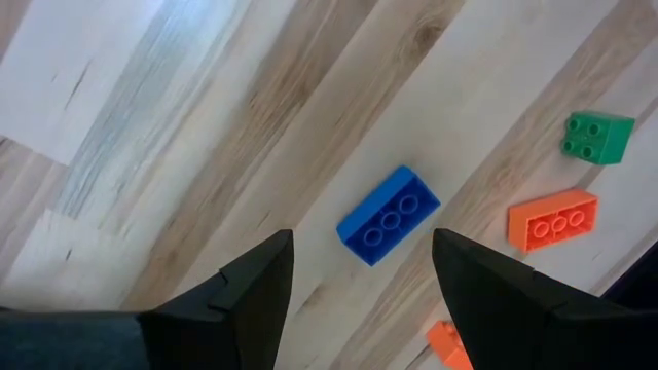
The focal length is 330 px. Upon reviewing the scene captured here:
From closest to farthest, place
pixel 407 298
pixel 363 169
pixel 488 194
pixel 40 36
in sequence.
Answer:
pixel 40 36 < pixel 363 169 < pixel 488 194 < pixel 407 298

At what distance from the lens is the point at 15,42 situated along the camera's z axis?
6.12 inches

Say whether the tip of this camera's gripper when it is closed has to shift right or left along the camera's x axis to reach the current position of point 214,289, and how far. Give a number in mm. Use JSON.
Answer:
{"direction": "left", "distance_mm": 34}

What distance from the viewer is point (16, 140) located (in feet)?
0.561

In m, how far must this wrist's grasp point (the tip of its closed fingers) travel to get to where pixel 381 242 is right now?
0.118

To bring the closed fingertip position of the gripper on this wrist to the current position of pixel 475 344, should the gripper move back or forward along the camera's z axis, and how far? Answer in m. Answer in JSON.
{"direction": "back", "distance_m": 0.028}

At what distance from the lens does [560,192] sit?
0.882 feet

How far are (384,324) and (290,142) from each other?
0.181 m

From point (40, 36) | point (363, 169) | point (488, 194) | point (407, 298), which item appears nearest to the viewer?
point (40, 36)

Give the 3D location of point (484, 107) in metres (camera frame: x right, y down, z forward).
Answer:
(0.104, -0.055, 0.225)

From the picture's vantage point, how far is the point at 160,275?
0.220 metres

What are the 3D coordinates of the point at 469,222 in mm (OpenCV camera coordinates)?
(108, 27, 262)

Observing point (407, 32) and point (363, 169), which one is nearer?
point (407, 32)

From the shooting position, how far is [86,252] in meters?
0.202

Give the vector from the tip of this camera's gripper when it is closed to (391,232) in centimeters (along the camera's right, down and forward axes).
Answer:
(3.0, 1.1, 11.4)

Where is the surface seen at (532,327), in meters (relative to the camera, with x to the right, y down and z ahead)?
(0.037, 0.026, 0.061)

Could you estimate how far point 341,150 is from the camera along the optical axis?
0.214m

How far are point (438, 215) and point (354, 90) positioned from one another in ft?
0.381

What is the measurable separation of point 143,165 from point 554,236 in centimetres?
29.6

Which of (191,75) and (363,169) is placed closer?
(191,75)

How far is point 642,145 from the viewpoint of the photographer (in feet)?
0.894

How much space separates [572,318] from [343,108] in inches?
6.63

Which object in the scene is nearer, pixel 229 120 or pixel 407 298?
pixel 229 120

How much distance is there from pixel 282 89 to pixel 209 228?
0.327 ft

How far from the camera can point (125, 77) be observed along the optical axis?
171 millimetres

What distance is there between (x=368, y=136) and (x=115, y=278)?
187mm

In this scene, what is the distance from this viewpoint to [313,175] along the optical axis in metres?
0.217
